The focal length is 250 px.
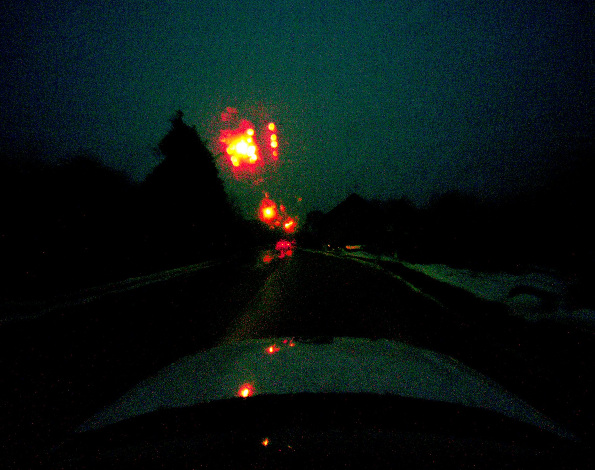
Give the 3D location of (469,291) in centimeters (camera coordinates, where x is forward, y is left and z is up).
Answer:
(691, -494, -160)

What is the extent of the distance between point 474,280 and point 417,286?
7.48 feet

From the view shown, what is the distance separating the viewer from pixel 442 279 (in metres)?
8.89

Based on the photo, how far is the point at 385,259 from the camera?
1967 centimetres

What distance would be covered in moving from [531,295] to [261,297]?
276 inches

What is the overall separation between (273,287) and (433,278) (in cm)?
607

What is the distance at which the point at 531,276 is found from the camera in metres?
9.25

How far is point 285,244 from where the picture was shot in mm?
48517

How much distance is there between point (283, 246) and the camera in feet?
160

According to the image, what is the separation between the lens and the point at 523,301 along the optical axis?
205 inches

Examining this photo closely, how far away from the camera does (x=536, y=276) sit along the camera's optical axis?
30.9 feet

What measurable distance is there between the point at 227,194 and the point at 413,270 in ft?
52.7

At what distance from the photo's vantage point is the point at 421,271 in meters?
11.3

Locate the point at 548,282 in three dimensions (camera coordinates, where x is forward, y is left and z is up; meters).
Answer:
(7.98, -8.42, -1.58)

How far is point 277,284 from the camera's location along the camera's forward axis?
914cm

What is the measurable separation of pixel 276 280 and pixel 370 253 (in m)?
19.1

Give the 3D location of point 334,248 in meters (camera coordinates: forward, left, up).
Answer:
(38.55, -5.81, -2.13)

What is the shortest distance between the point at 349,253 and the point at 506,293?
2309cm
